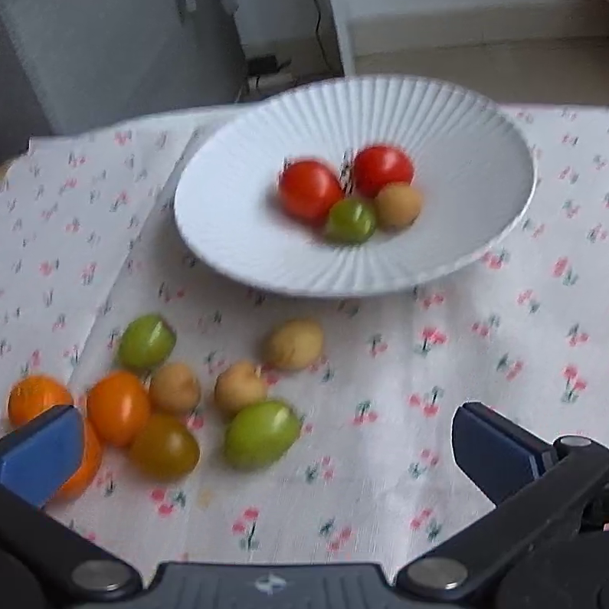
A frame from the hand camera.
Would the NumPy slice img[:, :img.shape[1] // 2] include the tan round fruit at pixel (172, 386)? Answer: yes
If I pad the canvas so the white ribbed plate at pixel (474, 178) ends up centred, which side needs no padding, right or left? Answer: left
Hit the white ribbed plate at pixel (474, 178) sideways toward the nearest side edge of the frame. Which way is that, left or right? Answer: right
